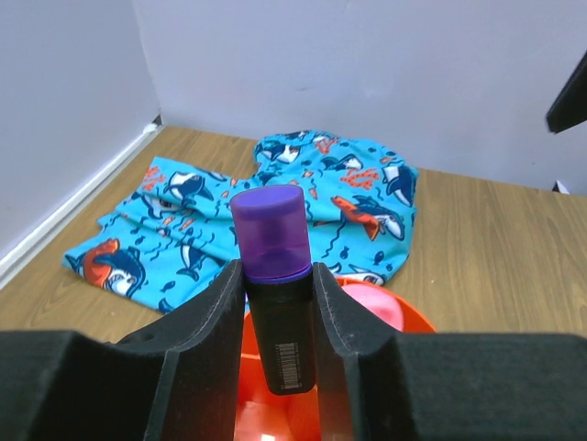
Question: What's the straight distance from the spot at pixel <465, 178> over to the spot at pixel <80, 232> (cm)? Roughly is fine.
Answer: 52 centimetres

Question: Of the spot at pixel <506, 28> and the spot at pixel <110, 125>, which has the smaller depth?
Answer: the spot at pixel <506, 28>

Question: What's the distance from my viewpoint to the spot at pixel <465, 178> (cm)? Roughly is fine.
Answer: 52 centimetres

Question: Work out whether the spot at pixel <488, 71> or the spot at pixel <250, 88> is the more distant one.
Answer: the spot at pixel <250, 88>

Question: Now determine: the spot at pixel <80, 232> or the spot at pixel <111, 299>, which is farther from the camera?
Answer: the spot at pixel <80, 232>

